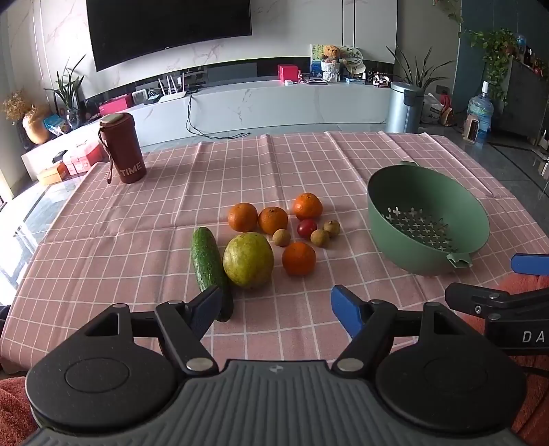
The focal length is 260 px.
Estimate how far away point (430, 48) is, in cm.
147.4
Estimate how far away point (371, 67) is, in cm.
167.3
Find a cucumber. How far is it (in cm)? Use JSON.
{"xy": [206, 261], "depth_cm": 30.4}
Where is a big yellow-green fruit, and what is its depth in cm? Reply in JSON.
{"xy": [248, 260], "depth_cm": 28.2}
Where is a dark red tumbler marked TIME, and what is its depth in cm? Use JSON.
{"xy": [124, 149], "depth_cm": 46.6}
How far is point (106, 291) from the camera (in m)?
0.308
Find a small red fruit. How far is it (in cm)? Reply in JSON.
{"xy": [306, 227], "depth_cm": 36.2}
